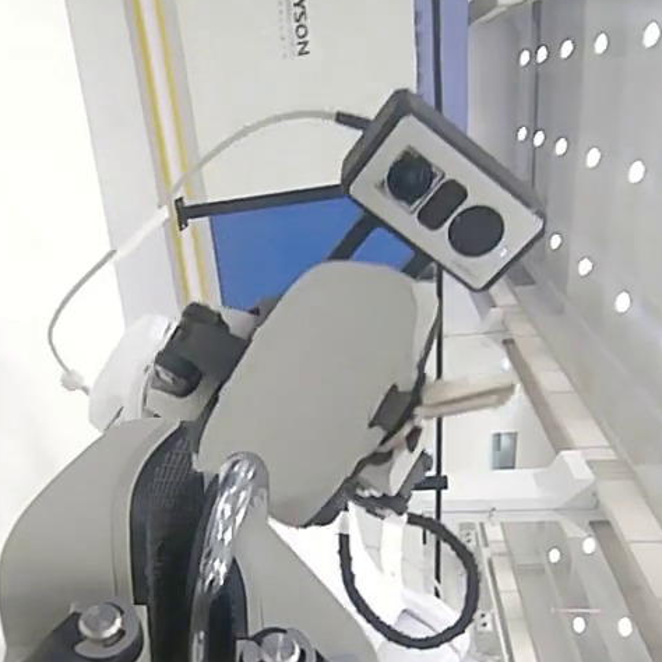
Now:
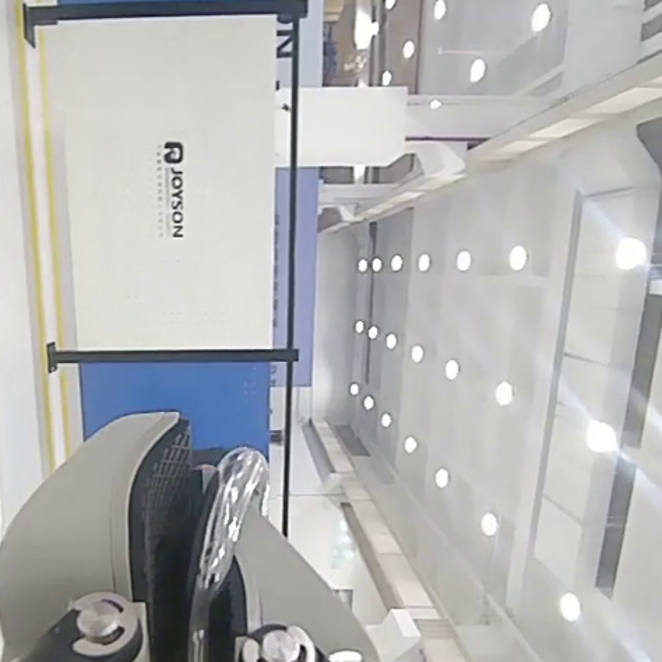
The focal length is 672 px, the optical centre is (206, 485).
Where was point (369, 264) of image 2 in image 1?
[532, 55]
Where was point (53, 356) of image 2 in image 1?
[182, 212]
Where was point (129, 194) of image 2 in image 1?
[244, 13]
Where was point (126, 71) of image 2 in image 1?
out of view
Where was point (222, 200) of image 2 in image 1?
[351, 0]
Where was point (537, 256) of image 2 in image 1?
out of view
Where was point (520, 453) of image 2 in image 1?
out of view
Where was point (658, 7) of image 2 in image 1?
out of view
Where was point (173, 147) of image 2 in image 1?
out of view
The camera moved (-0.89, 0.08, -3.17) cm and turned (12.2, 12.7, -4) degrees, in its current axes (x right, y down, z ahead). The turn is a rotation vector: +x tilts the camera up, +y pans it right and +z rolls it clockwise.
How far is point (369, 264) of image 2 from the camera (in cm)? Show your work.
In image 1: (532, 55)
Lens distortion: too large to triangulate
Depth ~ 876.5 cm
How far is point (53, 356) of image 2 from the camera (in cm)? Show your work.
In image 1: (182, 212)
Lens distortion: small
With the camera's turn undone = (182, 212) rotated by (-12.2, -12.7, 4) degrees = (49, 357)
Parallax in x = 49 - 53 = -4 px, too small to triangulate
Depth ~ 307.6 cm
